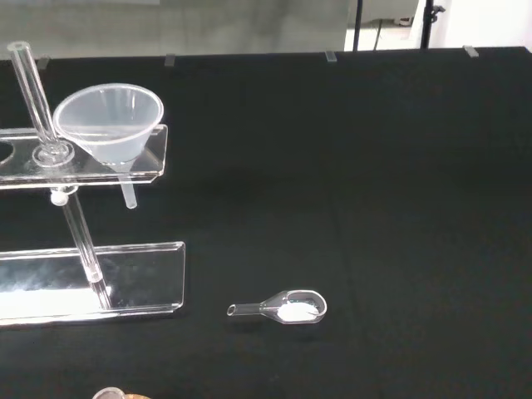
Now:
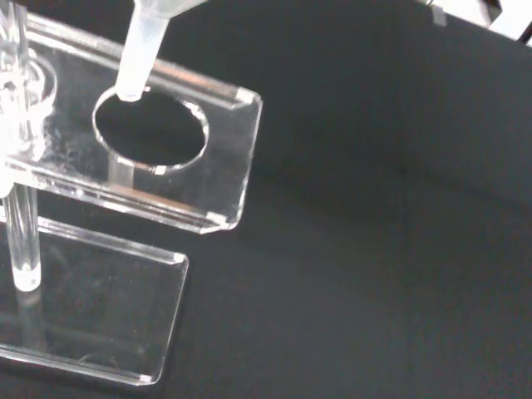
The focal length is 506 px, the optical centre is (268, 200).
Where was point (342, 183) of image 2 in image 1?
[275, 175]
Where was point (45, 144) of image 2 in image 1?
[74, 167]
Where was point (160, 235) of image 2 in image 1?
[165, 236]
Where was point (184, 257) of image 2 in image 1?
[182, 242]
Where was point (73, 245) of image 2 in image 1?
[116, 255]
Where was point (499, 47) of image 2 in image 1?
[377, 56]
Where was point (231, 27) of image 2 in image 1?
[181, 111]
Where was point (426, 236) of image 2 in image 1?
[341, 187]
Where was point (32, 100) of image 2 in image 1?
[65, 154]
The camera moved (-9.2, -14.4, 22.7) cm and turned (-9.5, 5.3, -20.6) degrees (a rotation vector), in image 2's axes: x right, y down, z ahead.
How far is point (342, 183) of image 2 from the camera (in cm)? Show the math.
Match in image 1: (275, 175)
Lens distortion: small
With the camera's turn undone = (275, 175) rotated by (9.5, -5.3, 20.6) degrees = (252, 87)
Disparity in y = 87 − 183 = -96 px
Pixels from centre = 87 − 200 = -113 px
Depth = (focal length × move down − pixels from centre × move ahead) / disparity = (506 × (-14.4) − (-113) × 22.7) / (-96) = (-7286.4 − (-2565.1)) / (-96) = -4721.3 / (-96) = 49.2 cm
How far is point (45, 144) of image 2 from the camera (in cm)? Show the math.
Match in image 1: (74, 167)
Lens distortion: small
With the camera's turn undone = (74, 167) rotated by (9.5, -5.3, 20.6) degrees = (53, -1)
Disparity in y = -1 − 144 = -145 px
Pixels from centre = -1 − 200 = -201 px
Depth = (focal length × move down − pixels from centre × move ahead) / disparity = (506 × (-14.4) − (-201) × 22.7) / (-145) = (-7286.4 − (-4562.7)) / (-145) = -2723.7 / (-145) = 18.8 cm
